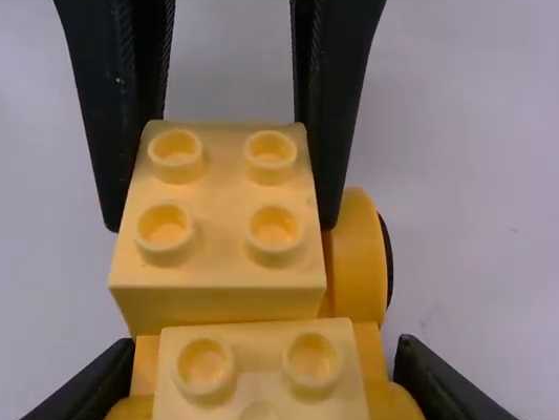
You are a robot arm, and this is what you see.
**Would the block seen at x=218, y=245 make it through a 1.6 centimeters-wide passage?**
No

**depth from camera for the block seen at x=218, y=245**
6.5 centimeters

